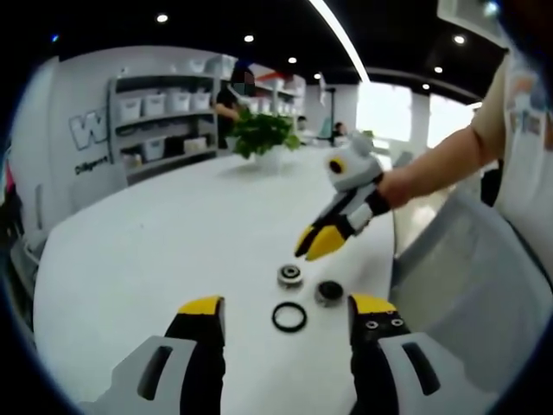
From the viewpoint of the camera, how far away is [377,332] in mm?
63

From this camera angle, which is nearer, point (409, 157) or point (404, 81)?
point (409, 157)

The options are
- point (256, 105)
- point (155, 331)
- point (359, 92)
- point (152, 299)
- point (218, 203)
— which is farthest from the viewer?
point (359, 92)

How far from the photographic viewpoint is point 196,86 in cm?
204.4

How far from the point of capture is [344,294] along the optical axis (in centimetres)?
25.0

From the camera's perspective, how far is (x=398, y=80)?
323.3 cm

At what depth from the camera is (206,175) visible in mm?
854

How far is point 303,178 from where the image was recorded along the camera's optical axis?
764 mm

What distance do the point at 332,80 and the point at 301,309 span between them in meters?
5.743

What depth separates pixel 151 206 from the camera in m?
0.532

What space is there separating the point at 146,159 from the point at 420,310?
254.4cm

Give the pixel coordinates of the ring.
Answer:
[289, 316]

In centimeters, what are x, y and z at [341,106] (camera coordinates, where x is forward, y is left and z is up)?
(436.3, -166.1, 296.5)

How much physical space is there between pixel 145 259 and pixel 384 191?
46.2 cm

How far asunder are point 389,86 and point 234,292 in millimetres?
5580

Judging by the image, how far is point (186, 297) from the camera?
0.235 m

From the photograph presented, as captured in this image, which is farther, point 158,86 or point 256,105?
point 256,105

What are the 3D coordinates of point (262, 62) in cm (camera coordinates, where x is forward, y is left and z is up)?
(300.2, 44.2, 325.3)
